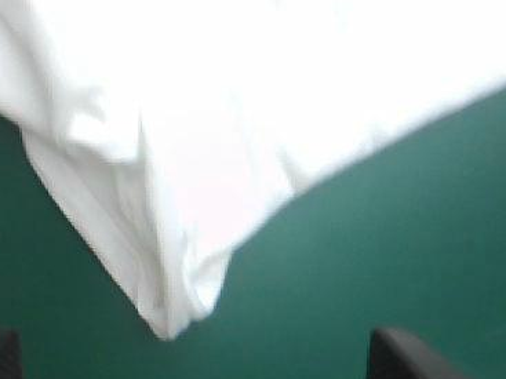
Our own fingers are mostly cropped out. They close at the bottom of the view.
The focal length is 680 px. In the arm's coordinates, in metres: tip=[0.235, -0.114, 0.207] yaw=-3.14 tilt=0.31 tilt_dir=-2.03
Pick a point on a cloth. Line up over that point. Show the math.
Cloth: at (190, 59)
Spot straight below the gripper: (149, 260)
Gap right in the image ~ 0.015 m
Gap up in the image ~ 0.068 m
Image right, in the arm's axes = (cos(yaw), sin(yaw)) = (cos(-3.14), sin(-3.14)) = (-1.000, -0.002)
Image up, in the arm's axes = (-sin(yaw), cos(yaw)) = (0.002, -1.000)
Move = gap right * image right + gap up * image up = 0.015 * (-1.000, -0.002) + 0.068 * (0.002, -1.000) = (-0.015, -0.068) m
Goal = tip + move = (0.235, -0.114) + (-0.015, -0.068) = (0.220, -0.182) m
Distance to move = sqrt((-0.015)**2 + (-0.068)**2) = 0.070 m
Lined up to begin with (within 0.02 m)? 0.070 >= 0.02, so no
